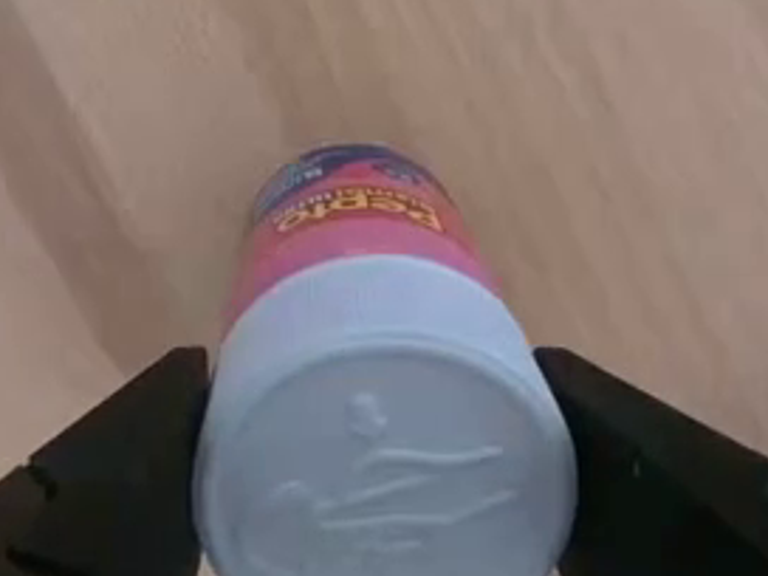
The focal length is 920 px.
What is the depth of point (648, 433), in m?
0.081
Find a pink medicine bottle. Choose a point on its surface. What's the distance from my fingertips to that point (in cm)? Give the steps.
Where the fingertips would meet: pixel (383, 384), depth ≈ 10.9 cm
Pink medicine bottle: pixel (357, 376), depth ≈ 8.4 cm
Ahead = object depth - fingertip depth = 8.4 - 10.9 = -2.5 cm
Right of the fingertips ≈ -0.5 cm
Down from the fingertips ≈ -0.5 cm
Straight-line distance = sqrt(ahead^2 + right^2 + down^2) = sqrt((-2.5)^2 + (-0.5)^2 + (-0.5)^2) = 2.6 cm
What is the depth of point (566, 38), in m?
0.165
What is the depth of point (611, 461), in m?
0.083
